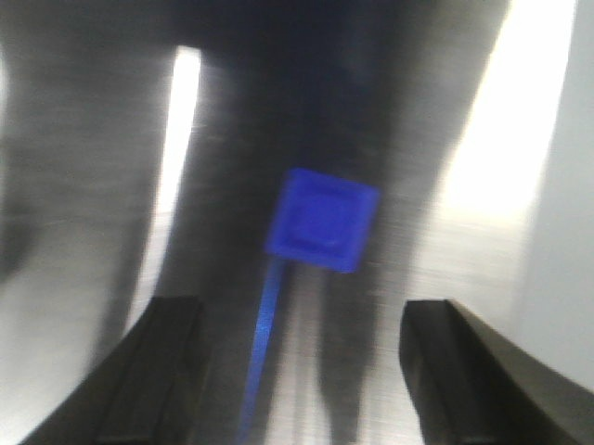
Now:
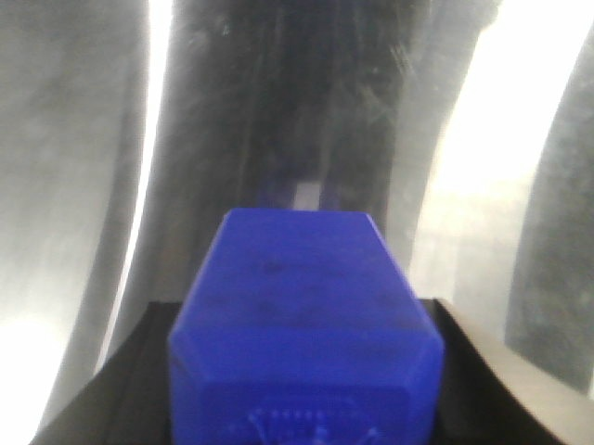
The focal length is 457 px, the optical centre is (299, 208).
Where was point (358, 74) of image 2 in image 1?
[329, 159]
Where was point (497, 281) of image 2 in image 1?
[428, 292]
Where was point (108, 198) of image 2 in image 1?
[170, 241]
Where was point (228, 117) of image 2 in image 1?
[247, 187]
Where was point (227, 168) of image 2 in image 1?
[247, 220]
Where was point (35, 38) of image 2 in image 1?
[129, 143]
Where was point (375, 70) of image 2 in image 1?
[340, 157]
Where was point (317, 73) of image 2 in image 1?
[303, 159]
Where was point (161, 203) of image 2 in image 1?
[204, 243]
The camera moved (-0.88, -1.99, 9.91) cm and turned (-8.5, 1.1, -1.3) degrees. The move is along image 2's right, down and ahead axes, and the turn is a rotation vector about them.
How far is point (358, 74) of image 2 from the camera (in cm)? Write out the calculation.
In image 1: (329, 159)
Lens distortion: small
With the camera's turn undone = (329, 159) rotated by (8.5, -1.1, 1.3) degrees = (323, 90)
Shift in x = 323 − 358 = -35 px
Pixels from centre = 323 − 299 = 24 px
Depth = (focal length × move right − pixels from centre × move ahead) / shift = (457 × (-0.88) − 24 × 9.91) / (-35) = (-402.16 − 237.84) / (-35) = -640 / (-35) = 18.3 cm
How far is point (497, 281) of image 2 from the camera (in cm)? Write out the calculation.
In image 1: (428, 292)
Lens distortion: small
With the camera's turn undone = (428, 292) rotated by (8.5, -1.1, 1.3) degrees = (415, 226)
Shift in x = 415 − 497 = -82 px
Pixels from centre = 415 − 299 = 116 px
Depth = (focal length × move right − pixels from centre × move ahead) / shift = (457 × (-0.88) − 116 × 9.91) / (-82) = (-402.16 − 1149.56) / (-82) = -1551.72 / (-82) = 18.9 cm
